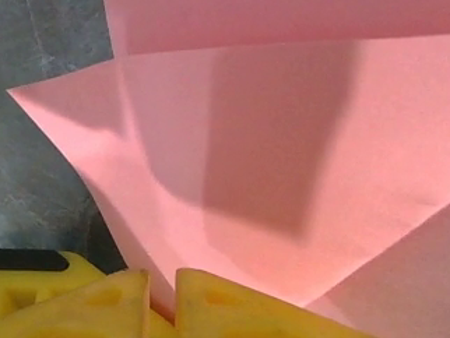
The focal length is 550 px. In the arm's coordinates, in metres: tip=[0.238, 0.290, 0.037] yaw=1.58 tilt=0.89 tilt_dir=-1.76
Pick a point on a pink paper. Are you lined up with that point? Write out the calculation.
Pink paper: pixel (266, 168)
Where the gripper would land if lowered vertically: (241, 253)
Gap right in the image ≈ 0.004 m
Gap up in the image ≈ 0.019 m
Image right, in the arm's axes = (cos(yaw), sin(yaw)) = (cos(1.58), sin(1.58)) = (-0.009, 1.000)
Image up, in the arm's axes = (-sin(yaw), cos(yaw)) = (-1.000, -0.009)
Move = gap right * image right + gap up * image up = 0.004 * (-0.009, 1.000) + 0.019 * (-1.000, -0.009) = (-0.019, 0.004) m
New position = tip + move = (0.238, 0.290) + (-0.019, 0.004) = (0.219, 0.294) m
Length of the move = sqrt((-0.019)^2 + 0.004^2) = 0.019 m
Lined up (within 0.02 m)? 0.019 < 0.02, so yes
